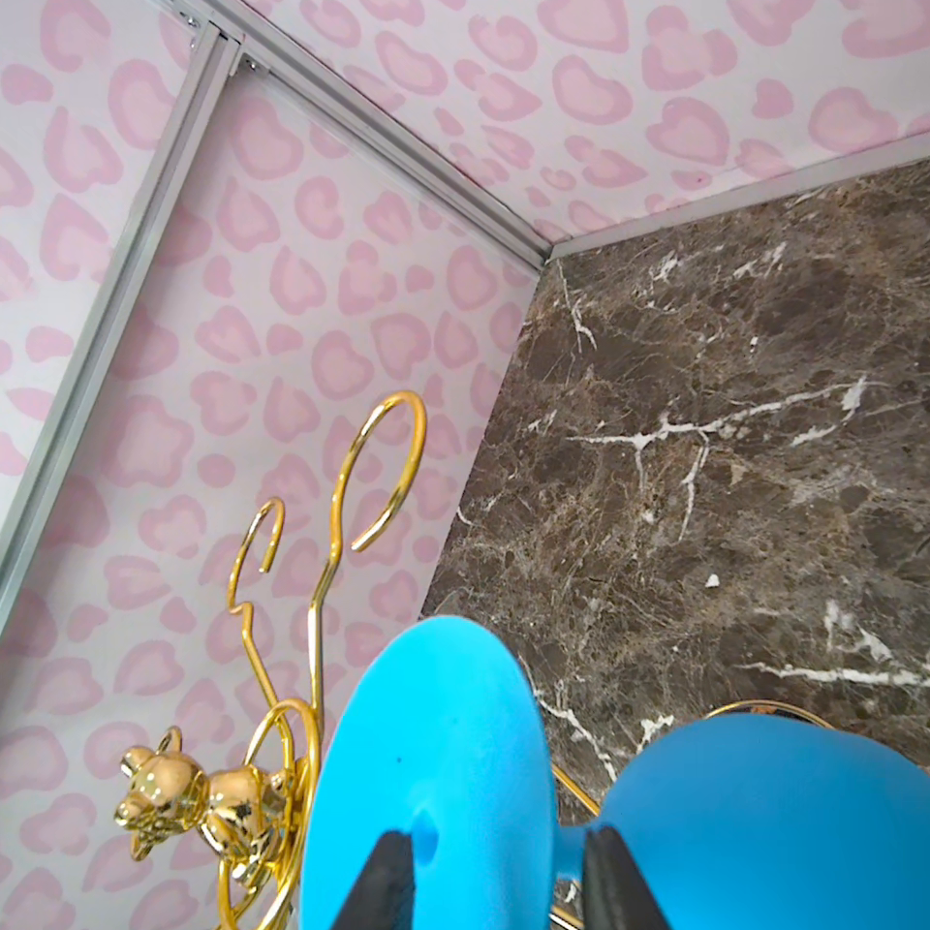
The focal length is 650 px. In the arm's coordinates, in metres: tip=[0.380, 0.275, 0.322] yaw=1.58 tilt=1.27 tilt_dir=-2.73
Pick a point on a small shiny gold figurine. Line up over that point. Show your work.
Small shiny gold figurine: pixel (242, 808)
Going straight down, the gripper lands at: (518, 869)
Error right in the picture: about -0.126 m
Error up in the picture: about 0.027 m
Picture right, in the arm's axes = (cos(yaw), sin(yaw)) = (cos(1.58), sin(1.58)) = (-0.009, 1.000)
Picture up, in the arm's axes = (-sin(yaw), cos(yaw)) = (-1.000, -0.009)
Move = error right * picture right + error up * picture up = -0.126 * (-0.009, 1.000) + 0.027 * (-1.000, -0.009) = (-0.026, -0.126) m
Target = tip + move = (0.380, 0.275) + (-0.026, -0.126) = (0.354, 0.149) m
Distance to move = sqrt((-0.026)^2 + (-0.126)^2) = 0.129 m
Lined up before moving (within 0.02 m)? 0.129 >= 0.02, so no
